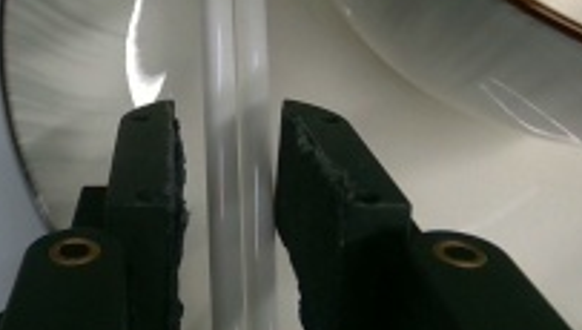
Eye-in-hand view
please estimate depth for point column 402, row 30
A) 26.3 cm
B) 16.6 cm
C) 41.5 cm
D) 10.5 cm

D) 10.5 cm

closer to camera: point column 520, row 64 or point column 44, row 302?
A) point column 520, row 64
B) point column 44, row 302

B) point column 44, row 302

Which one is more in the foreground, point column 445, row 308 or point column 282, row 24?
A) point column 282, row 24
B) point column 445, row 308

B) point column 445, row 308

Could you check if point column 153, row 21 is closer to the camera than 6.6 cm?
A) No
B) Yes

A) No

